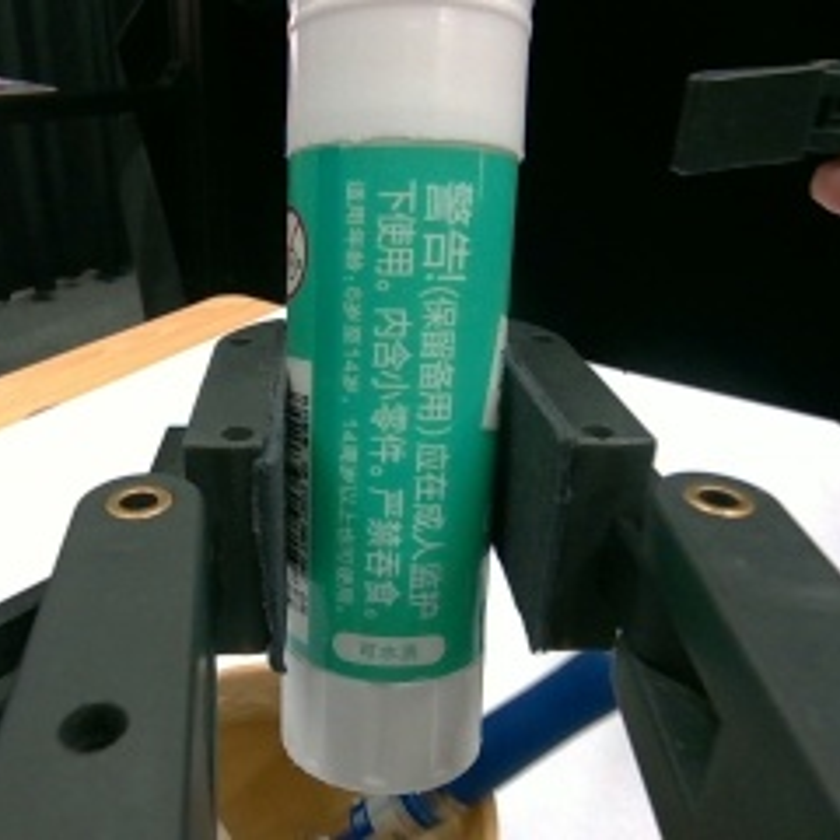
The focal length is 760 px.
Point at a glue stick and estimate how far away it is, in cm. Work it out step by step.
Pixel: (393, 376)
Edge pixels: (287, 393), (500, 398)
Size in pixels = sqrt((500 - 287)^2 + (398 - 393)^2) = 213 px
Actual size ≈ 2.6 cm
Depth = focal length * actual size / size in pixels = 760 * 2.6 / 213 = 9.3 cm
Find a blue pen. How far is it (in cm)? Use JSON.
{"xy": [533, 722], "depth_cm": 12.8}
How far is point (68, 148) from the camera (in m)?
2.338
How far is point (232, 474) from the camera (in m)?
0.078
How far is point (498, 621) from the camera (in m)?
0.296
